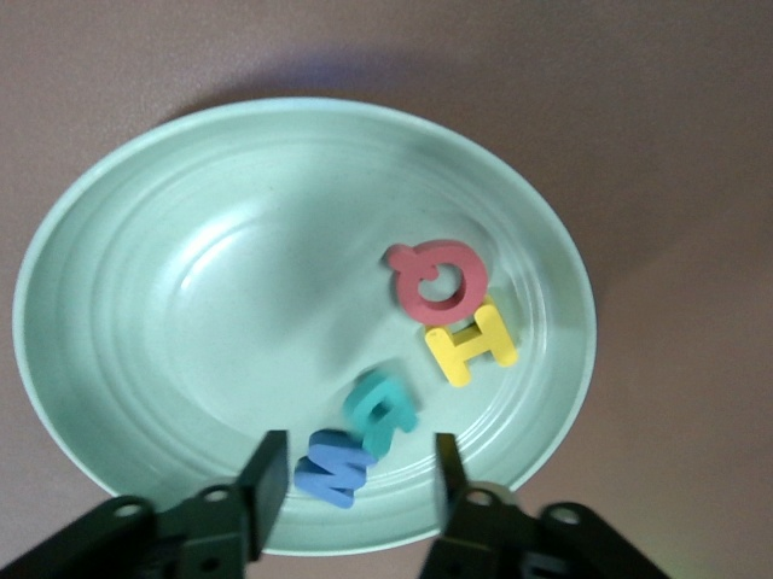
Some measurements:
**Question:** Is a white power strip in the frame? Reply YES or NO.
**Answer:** NO

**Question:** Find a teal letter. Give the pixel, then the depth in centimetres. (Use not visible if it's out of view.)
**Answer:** (382, 411), 19.3 cm

